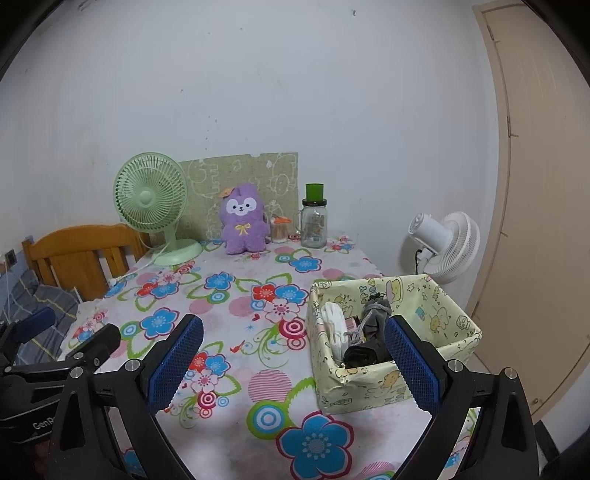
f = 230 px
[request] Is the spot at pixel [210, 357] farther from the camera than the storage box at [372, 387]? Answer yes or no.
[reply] yes
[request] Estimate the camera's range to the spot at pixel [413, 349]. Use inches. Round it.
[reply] I'd estimate 3 inches.
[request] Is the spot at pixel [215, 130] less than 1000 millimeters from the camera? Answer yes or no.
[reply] yes
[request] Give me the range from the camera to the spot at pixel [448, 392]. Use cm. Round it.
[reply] The camera is 5 centimeters from the spot at pixel [448, 392].
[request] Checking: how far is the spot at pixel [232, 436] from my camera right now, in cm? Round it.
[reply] The camera is 19 centimeters from the spot at pixel [232, 436].
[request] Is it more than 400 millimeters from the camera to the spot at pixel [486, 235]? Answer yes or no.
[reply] yes
